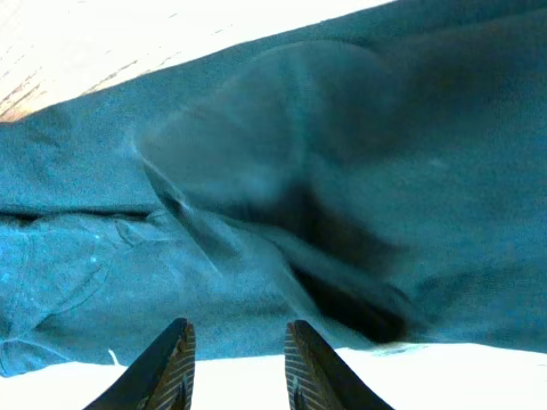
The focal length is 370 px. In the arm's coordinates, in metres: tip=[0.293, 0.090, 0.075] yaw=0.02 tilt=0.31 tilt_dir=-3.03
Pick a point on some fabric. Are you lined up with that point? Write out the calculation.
Fabric: at (339, 177)
Going straight down, the gripper lands at: (290, 215)
Error right in the image ≈ 0.017 m
Error up in the image ≈ 0.019 m
Image right, in the arm's axes = (cos(yaw), sin(yaw)) = (cos(0.02), sin(0.02)) = (1.000, 0.020)
Image up, in the arm's axes = (-sin(yaw), cos(yaw)) = (-0.020, 1.000)
Move = error right * image right + error up * image up = 0.017 * (1.000, 0.020) + 0.019 * (-0.020, 1.000) = (0.017, 0.019) m
New position = tip + move = (0.293, 0.090) + (0.017, 0.019) = (0.310, 0.109) m
Length of the move = sqrt(0.017^2 + 0.019^2) = 0.025 m
Lined up (within 0.02 m)? 0.025 >= 0.02, so no
